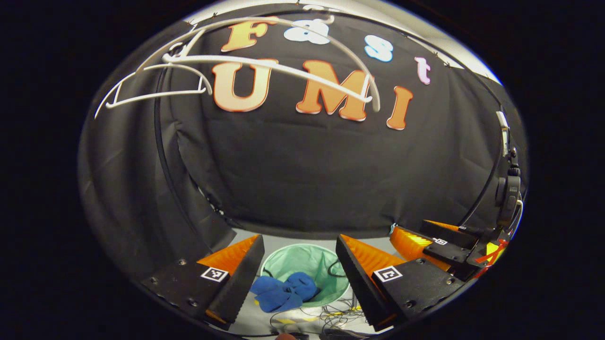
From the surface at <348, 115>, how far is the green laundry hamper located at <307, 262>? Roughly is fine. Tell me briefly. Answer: approx 82 cm
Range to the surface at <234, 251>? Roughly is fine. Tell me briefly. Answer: The surface at <234, 251> sits about 10 cm away.
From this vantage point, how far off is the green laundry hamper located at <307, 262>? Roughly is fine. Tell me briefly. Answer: Around 59 cm.
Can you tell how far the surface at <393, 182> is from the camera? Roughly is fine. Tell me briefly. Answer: Somewhere near 87 cm.
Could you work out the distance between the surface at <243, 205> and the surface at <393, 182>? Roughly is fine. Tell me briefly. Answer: Best guess: 104 cm.
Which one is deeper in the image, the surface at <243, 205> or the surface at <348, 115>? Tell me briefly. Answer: The surface at <243, 205>, it's more distant.
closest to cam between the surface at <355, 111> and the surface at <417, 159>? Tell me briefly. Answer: Pretty sure it's the surface at <355, 111>.
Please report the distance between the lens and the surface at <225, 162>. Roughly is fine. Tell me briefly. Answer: Close to 79 cm.
